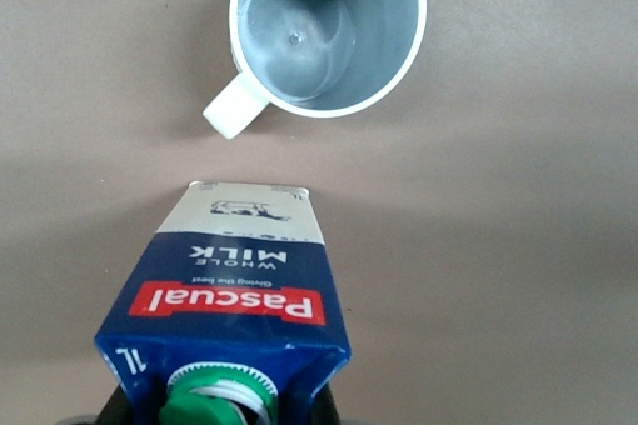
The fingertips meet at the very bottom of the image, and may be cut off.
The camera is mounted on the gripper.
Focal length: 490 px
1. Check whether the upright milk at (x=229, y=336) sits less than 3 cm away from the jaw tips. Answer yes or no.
no
